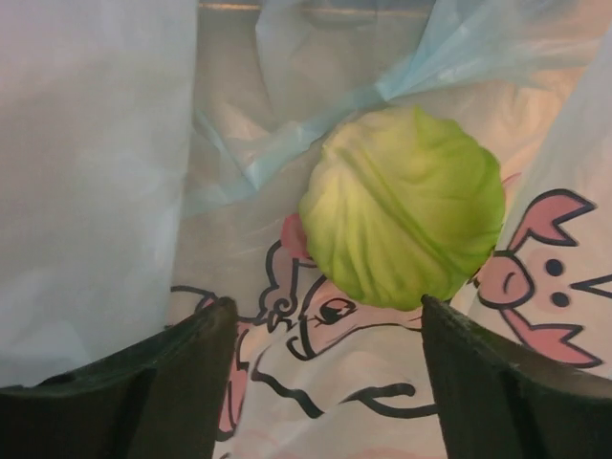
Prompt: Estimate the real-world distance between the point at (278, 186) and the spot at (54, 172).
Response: 4.4 in

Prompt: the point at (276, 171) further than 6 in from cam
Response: Yes

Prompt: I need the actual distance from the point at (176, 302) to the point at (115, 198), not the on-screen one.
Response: 2.7 in

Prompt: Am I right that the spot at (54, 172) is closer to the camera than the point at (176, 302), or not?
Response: Yes

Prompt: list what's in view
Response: green leafy item like cabbage or lettuce, white plastic sheeting with cartoon prints, dark gripper fingers

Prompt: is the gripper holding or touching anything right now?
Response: The dark fingers are open and don't appear to be holding anything.

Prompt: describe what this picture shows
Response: A round, pale green leafy item that looks like cabbage or lettuce lies on whitish plastic printed with pink cartoon animals, with two blurry dark gripper fingers at the bottom edge.

